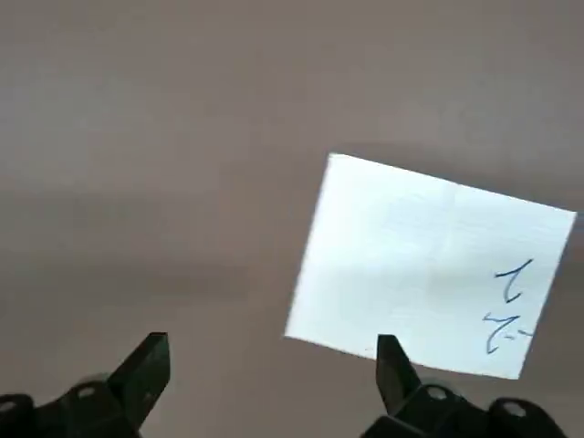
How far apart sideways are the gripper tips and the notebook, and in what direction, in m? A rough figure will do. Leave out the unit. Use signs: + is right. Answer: 0.15
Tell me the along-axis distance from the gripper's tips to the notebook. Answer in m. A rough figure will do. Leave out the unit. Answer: 0.23
